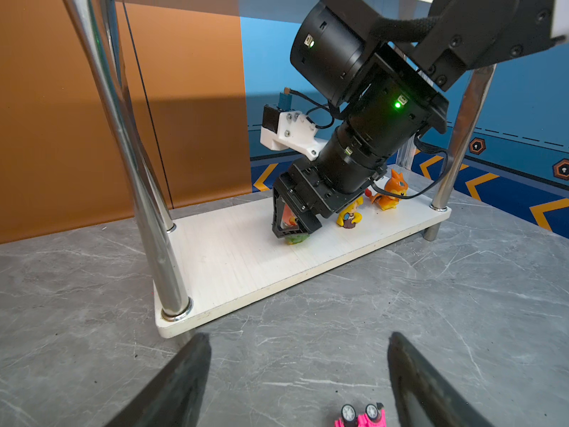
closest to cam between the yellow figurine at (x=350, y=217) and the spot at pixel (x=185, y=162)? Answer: The yellow figurine at (x=350, y=217)
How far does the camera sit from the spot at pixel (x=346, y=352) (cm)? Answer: Roughly 28.8 centimeters
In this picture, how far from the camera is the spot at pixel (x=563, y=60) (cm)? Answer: Roughly 47.9 centimeters
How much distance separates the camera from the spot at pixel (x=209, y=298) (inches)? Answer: Roughly 10.9 inches
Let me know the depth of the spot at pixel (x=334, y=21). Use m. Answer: Roughly 0.184 meters
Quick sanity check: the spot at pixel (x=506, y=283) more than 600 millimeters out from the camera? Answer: Nope
